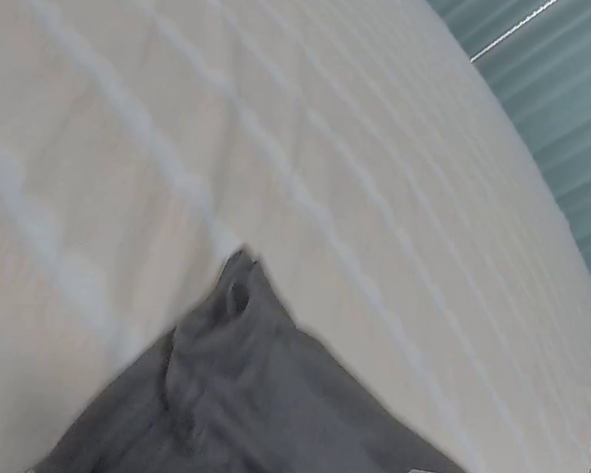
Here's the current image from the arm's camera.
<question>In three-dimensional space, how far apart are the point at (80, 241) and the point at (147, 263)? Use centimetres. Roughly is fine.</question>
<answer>3</answer>
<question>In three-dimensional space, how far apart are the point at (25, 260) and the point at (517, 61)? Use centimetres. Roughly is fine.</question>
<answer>163</answer>
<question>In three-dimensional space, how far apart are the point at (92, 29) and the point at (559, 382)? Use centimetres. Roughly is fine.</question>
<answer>66</answer>
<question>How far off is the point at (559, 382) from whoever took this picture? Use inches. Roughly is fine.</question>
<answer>20</answer>
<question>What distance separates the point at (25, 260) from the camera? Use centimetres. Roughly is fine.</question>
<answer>13</answer>
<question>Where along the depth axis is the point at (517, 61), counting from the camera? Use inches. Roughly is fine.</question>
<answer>52</answer>
